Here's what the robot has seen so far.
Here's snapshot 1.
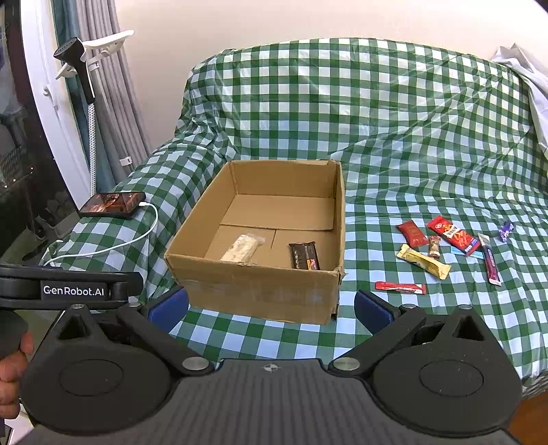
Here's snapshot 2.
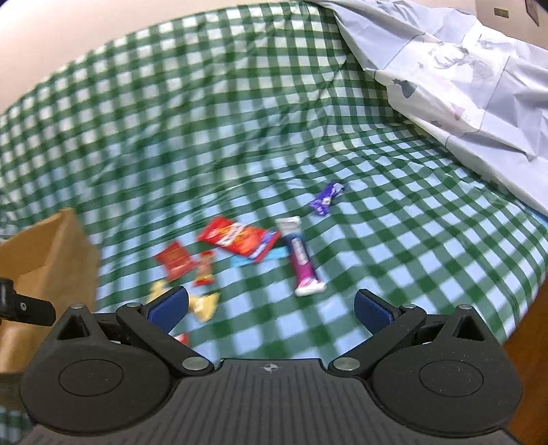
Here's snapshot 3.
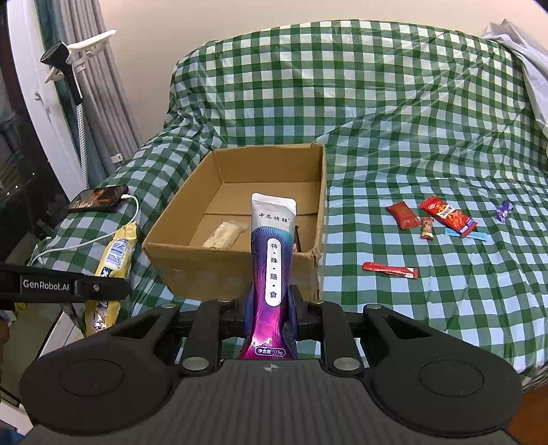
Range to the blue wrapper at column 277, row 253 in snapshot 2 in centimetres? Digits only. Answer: 39.4
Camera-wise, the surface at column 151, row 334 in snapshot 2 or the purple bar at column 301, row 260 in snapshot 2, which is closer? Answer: surface at column 151, row 334 in snapshot 2
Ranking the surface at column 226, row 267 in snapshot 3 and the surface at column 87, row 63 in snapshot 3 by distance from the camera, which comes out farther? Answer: surface at column 87, row 63 in snapshot 3
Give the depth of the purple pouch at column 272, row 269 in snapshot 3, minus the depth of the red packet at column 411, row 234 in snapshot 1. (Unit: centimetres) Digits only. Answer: -39.2
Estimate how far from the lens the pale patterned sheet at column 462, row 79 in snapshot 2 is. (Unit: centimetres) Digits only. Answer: 50.4
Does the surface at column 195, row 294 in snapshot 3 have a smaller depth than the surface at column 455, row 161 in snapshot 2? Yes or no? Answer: yes
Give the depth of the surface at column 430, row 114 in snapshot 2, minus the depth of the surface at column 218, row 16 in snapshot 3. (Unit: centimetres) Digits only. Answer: -12.6
